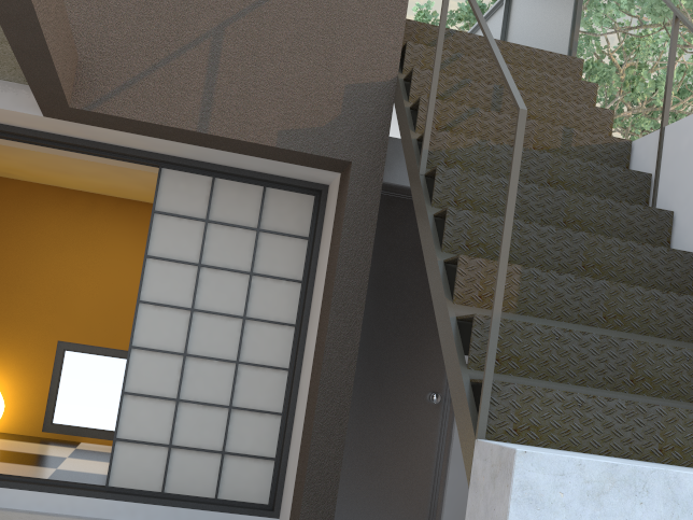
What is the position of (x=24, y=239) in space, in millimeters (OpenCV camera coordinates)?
(-2658, -166, 7924)

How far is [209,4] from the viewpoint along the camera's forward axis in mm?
4867

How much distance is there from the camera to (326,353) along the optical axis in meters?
4.80

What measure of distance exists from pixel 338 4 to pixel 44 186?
156 inches

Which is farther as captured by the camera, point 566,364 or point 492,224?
point 492,224

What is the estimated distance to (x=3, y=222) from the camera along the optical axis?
7.91m

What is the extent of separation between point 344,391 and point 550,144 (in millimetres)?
1594

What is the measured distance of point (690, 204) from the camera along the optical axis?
410cm

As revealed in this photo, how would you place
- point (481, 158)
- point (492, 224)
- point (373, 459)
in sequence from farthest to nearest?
point (373, 459) > point (481, 158) > point (492, 224)

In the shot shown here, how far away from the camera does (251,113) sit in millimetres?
4851

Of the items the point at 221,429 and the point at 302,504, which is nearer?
the point at 302,504

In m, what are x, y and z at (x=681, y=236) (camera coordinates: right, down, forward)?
(1.46, -0.10, 4.12)

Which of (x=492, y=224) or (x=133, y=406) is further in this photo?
(x=133, y=406)

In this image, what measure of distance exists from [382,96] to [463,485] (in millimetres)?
2151

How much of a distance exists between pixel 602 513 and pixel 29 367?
20.3 ft

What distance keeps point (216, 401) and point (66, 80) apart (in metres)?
1.99

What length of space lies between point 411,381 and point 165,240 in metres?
1.62

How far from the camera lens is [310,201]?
5.66 m

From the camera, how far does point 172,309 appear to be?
5.44m

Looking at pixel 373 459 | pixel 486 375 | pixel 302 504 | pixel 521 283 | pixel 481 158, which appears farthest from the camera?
pixel 373 459

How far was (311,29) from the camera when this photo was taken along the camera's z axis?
496cm

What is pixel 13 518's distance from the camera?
4800 millimetres

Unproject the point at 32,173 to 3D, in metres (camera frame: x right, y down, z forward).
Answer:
(-2.47, -0.68, 7.59)
